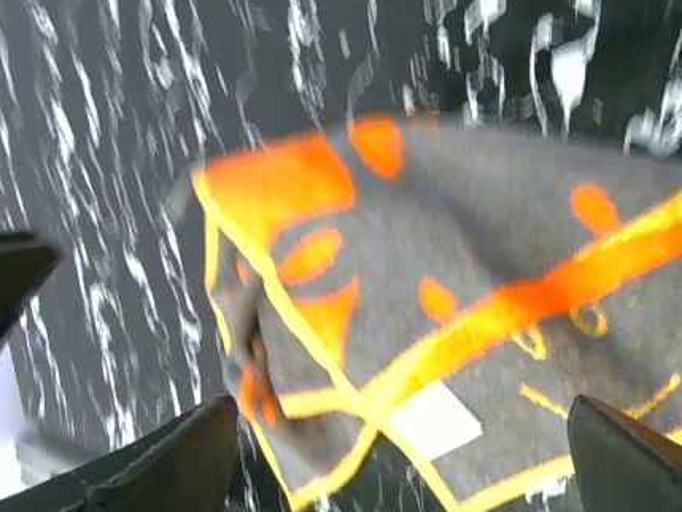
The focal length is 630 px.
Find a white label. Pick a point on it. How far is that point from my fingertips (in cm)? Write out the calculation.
Where the fingertips would meet: pixel (401, 409), depth ≈ 14.9 cm
White label: pixel (431, 420), depth ≈ 30.8 cm
Forward = object depth − fingertip depth = 30.8 − 14.9 = 15.9 cm
Right of the fingertips ≈ 1.3 cm
Down from the fingertips ≈ 2.6 cm
Total distance = √(forward² + right² + down²) = √(15.9² + 1.3² + 2.6²) = 16.2 cm
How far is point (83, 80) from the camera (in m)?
0.469
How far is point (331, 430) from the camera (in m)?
0.360
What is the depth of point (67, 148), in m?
0.509
